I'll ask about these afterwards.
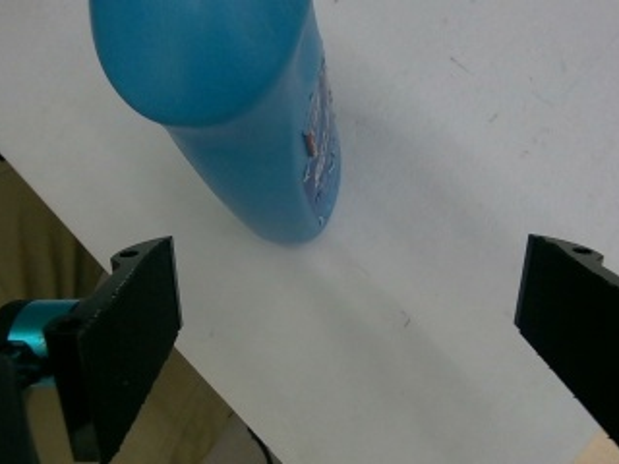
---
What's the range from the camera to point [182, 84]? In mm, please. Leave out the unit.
89

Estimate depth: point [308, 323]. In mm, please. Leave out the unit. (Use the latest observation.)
237

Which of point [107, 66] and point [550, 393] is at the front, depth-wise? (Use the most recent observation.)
point [107, 66]

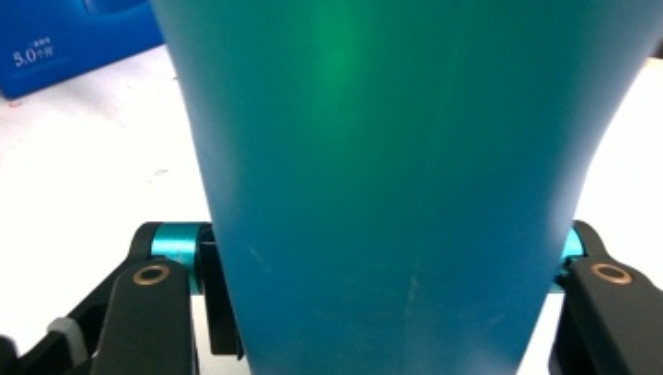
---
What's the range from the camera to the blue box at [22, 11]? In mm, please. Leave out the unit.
313

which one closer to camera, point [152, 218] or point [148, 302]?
point [148, 302]

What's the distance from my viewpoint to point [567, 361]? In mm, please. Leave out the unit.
75

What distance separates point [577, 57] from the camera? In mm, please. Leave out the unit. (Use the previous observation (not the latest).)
252

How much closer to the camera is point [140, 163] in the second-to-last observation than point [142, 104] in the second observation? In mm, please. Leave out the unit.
61

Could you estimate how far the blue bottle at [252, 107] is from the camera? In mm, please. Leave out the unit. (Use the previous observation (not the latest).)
95

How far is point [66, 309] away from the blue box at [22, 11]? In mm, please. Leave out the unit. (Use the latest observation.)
278

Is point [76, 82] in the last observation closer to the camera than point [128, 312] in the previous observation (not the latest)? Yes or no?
no

